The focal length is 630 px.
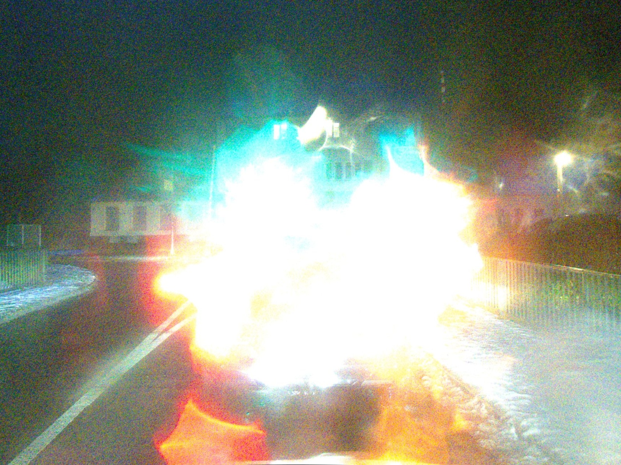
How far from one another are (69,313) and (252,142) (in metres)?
39.2

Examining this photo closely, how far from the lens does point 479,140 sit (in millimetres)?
12539

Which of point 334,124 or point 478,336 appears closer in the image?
point 478,336

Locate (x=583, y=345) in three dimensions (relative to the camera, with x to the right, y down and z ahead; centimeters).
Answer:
(329, 129, 765)

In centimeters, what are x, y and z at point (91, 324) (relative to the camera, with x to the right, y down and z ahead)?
(-370, 148, 1050)

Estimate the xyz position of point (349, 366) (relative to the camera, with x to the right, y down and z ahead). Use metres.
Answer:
(0.29, 0.98, 4.79)

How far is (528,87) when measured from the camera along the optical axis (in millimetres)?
12663

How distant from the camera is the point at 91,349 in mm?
8179

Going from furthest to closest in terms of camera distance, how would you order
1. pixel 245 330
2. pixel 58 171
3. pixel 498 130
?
pixel 58 171 → pixel 498 130 → pixel 245 330

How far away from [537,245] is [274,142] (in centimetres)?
3587

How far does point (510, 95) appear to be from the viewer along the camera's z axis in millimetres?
15613

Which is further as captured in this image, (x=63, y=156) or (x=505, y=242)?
(x=63, y=156)

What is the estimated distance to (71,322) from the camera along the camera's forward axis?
10696 mm

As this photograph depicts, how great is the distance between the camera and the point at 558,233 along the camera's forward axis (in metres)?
14.6

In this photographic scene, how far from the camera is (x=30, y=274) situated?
1509 centimetres

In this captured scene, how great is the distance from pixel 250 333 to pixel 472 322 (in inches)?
223

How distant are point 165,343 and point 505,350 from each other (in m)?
4.40

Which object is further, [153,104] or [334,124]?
[153,104]

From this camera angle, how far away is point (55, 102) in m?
73.6

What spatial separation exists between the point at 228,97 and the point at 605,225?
44793 millimetres

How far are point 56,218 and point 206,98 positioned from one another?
2398cm

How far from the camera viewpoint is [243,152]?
50.2 metres

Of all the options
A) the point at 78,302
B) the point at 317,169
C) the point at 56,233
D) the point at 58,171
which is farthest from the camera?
the point at 58,171
